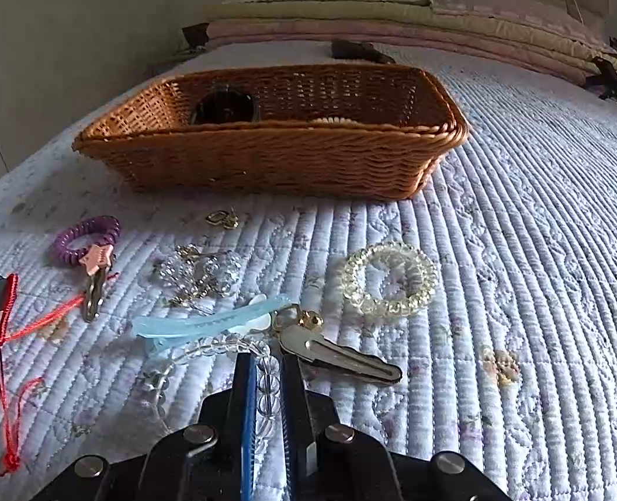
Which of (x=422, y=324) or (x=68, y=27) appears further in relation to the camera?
(x=68, y=27)

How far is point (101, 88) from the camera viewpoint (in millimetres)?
1272

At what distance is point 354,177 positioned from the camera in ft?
0.757

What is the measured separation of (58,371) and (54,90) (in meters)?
1.385

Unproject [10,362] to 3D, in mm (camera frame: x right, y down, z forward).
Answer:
(-164, 61, 142)

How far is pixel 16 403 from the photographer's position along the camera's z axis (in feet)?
0.407

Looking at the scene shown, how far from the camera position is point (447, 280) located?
0.613 ft

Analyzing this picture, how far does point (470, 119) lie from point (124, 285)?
0.422 metres

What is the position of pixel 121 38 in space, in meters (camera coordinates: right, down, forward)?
(-0.840, -1.025, 1.314)

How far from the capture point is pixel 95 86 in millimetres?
1233

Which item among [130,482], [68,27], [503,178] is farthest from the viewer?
[68,27]

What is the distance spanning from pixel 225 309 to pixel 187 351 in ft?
0.100

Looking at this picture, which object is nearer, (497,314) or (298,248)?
(497,314)

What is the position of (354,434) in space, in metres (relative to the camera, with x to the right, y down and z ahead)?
(0.012, 0.044, 0.078)

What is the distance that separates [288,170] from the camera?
23.4 cm

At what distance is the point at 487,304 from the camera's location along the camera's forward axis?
173 mm

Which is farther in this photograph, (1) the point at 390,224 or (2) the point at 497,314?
(1) the point at 390,224

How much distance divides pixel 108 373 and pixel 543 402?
20.4 centimetres

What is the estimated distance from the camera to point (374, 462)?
0.066m

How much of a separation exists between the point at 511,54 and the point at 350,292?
1.186 metres

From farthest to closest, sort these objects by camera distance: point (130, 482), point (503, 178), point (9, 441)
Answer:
point (503, 178), point (9, 441), point (130, 482)

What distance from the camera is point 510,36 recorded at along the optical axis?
2.921 ft

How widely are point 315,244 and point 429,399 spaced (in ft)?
0.363
